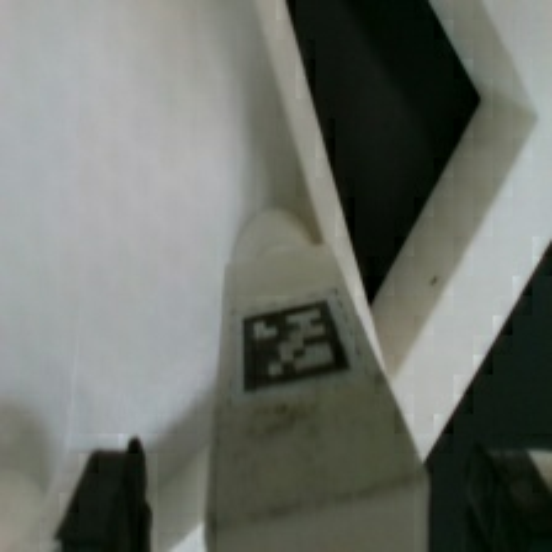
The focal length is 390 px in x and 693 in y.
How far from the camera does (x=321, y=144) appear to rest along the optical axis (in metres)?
0.130

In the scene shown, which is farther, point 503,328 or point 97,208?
point 503,328

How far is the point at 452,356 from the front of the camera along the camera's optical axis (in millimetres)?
122

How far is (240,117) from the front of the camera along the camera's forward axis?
129 millimetres

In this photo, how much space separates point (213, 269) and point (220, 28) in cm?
4.5

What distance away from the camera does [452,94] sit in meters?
0.134

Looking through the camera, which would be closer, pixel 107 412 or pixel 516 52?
pixel 516 52

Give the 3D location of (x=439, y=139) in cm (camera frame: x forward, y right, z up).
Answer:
(13.7, 5.6, 2.6)

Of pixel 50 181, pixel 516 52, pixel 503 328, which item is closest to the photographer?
pixel 516 52

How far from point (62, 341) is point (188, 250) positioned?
0.157ft

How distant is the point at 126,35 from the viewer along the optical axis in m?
0.121

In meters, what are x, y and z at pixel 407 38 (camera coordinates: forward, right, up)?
(0.130, 0.042, 0.044)

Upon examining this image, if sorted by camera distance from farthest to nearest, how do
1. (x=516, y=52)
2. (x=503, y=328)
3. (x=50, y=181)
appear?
(x=503, y=328), (x=50, y=181), (x=516, y=52)

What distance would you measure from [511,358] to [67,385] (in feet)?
0.556

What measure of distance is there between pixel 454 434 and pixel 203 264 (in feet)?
0.358

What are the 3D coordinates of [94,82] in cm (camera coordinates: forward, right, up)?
(12.2, -5.8, 3.3)

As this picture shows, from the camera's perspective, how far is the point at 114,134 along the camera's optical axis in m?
0.126

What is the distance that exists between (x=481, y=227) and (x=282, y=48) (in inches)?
2.67

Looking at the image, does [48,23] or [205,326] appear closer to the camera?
[48,23]

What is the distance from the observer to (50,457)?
14.1cm

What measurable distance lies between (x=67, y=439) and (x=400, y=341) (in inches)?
4.66

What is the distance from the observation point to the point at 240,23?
123 mm

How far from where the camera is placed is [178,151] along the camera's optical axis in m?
0.129
